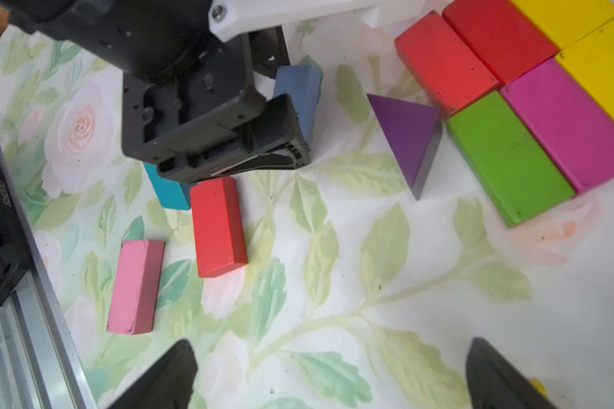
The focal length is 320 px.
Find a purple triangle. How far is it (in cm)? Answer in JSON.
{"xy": [410, 121], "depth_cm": 16.1}
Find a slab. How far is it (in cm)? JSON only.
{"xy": [523, 182], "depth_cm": 14.9}
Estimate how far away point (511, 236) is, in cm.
15.7
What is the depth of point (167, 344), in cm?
21.6
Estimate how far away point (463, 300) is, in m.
0.158
